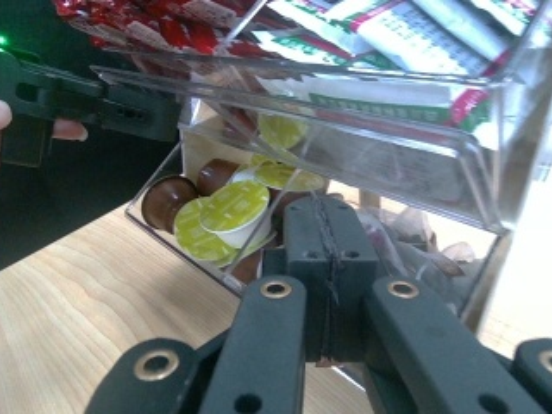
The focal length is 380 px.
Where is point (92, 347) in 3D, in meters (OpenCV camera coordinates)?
(-0.147, 0.112, 0.301)

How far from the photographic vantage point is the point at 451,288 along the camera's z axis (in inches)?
7.23

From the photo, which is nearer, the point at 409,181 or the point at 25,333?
the point at 409,181

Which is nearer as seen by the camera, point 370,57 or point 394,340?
point 394,340

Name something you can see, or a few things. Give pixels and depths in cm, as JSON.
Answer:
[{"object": "coffee capsules", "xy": [221, 214], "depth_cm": 26.4}]

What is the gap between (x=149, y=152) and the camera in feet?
3.866

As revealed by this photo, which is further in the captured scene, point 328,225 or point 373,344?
point 328,225

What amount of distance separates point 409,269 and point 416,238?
0.033 metres

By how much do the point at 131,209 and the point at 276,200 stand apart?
0.445 ft

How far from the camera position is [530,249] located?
1.046 ft

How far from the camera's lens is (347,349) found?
8.3 centimetres

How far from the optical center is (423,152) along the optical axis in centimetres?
14.8

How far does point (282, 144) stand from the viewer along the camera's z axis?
0.239 m

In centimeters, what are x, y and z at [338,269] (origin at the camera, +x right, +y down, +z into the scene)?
(1.4, 1.4, 8.0)

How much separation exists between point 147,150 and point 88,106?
1.009 m

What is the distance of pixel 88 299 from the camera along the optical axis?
0.348m

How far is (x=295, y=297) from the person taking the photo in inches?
2.75

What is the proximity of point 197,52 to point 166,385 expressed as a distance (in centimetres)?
17.0
